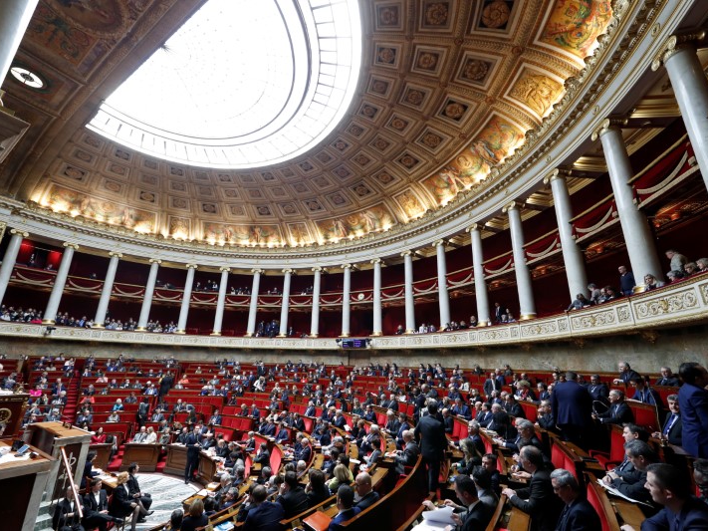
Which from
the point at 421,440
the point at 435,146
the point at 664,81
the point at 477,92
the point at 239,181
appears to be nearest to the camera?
the point at 421,440

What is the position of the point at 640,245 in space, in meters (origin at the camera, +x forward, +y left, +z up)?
(8.73, -7.05, 0.49)

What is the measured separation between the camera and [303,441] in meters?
7.58

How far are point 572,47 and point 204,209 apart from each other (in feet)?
74.7

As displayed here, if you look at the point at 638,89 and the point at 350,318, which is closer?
the point at 638,89

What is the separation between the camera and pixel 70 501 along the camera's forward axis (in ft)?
18.2

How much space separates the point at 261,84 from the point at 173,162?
7.74 m

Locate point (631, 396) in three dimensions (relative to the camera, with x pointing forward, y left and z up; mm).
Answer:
(6318, -4942, -2326)

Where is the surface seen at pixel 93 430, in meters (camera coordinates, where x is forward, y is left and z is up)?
(11.12, 8.58, -5.42)

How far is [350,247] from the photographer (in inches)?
924

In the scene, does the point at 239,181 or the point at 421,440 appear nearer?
the point at 421,440

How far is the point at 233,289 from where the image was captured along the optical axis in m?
26.8

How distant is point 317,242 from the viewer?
25.6 meters

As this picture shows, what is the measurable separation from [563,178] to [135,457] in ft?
54.6

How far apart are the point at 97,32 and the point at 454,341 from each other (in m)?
18.0

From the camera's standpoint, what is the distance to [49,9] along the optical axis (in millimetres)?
11339

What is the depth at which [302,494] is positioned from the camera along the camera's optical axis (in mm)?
4163

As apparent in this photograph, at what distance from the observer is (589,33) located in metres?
10.7

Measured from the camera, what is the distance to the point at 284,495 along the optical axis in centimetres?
413

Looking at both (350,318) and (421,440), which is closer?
(421,440)

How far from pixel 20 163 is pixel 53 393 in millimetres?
12469

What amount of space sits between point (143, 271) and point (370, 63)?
2270cm

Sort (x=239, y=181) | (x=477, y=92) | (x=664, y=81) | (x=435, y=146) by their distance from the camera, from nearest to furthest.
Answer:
(x=664, y=81) < (x=477, y=92) < (x=435, y=146) < (x=239, y=181)
